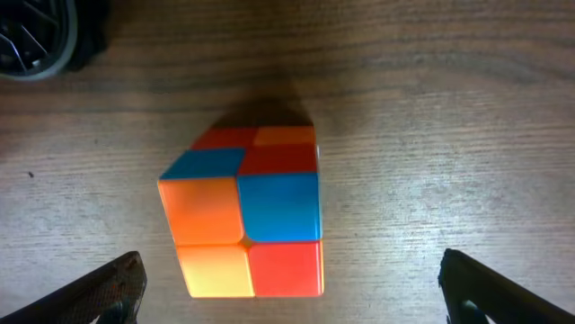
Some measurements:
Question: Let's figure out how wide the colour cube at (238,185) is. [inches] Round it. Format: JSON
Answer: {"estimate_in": 2}

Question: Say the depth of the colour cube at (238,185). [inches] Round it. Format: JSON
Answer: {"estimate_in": 3}

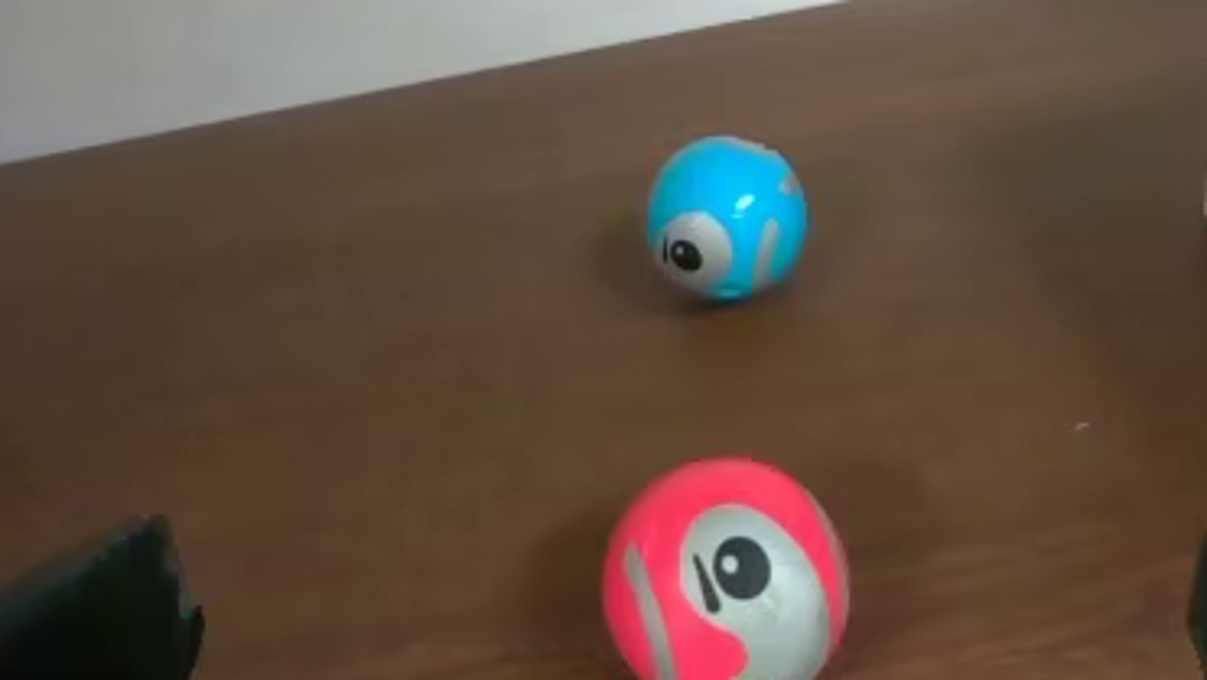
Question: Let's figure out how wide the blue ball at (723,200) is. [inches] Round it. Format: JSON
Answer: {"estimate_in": 2}

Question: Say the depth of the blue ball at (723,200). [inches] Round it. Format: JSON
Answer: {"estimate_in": 15}

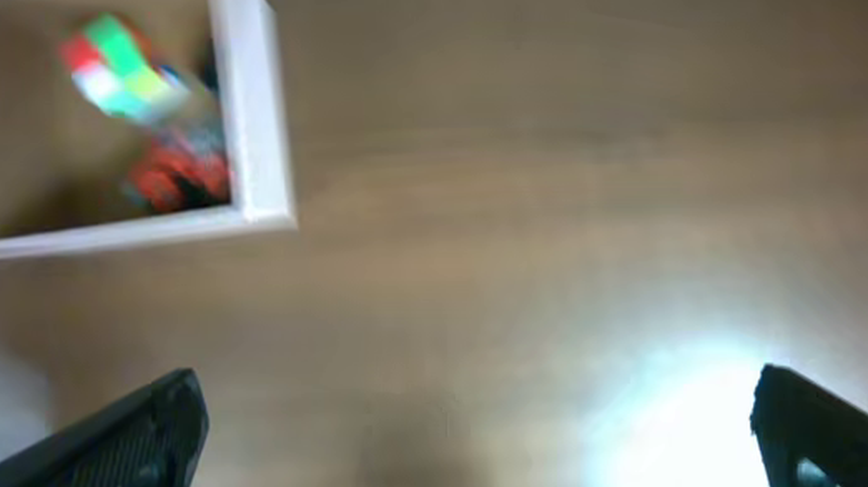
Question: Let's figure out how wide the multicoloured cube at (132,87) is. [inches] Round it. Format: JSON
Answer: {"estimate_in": 2}

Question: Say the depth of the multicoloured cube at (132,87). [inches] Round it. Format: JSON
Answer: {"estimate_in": 16}

